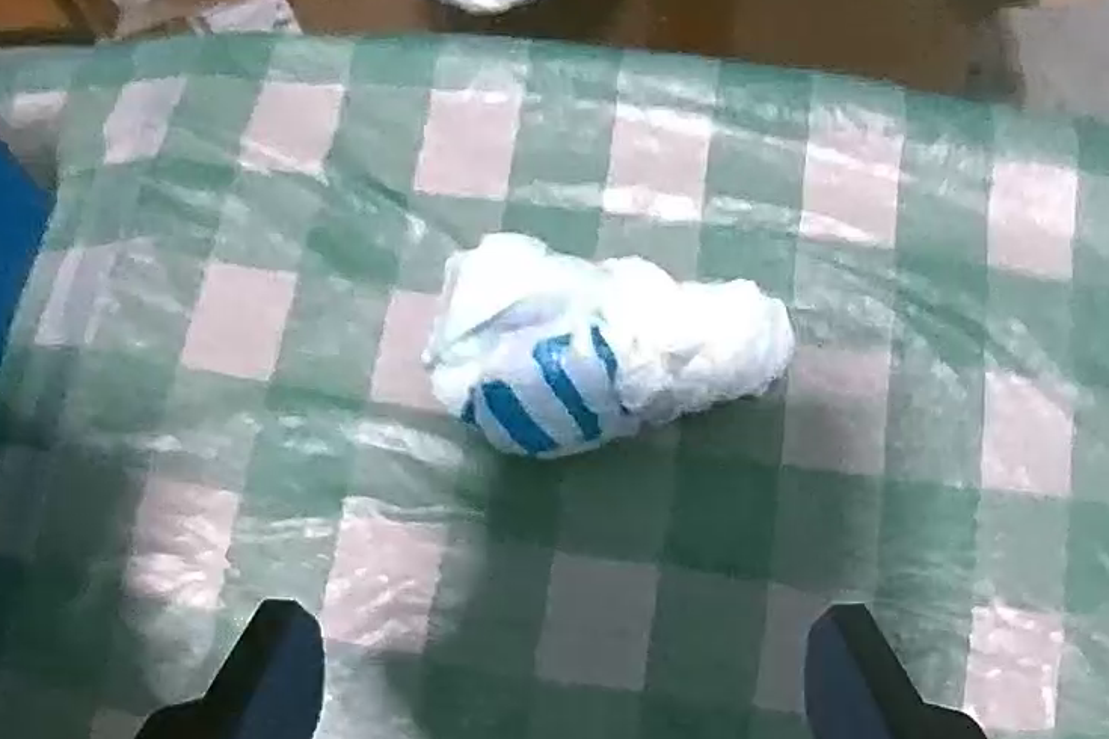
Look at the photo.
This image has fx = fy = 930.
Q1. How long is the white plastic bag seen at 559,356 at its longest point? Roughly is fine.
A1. 85 mm.

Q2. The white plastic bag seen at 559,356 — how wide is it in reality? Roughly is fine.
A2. 49 mm.

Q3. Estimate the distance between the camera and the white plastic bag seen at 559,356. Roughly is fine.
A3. 221 mm.

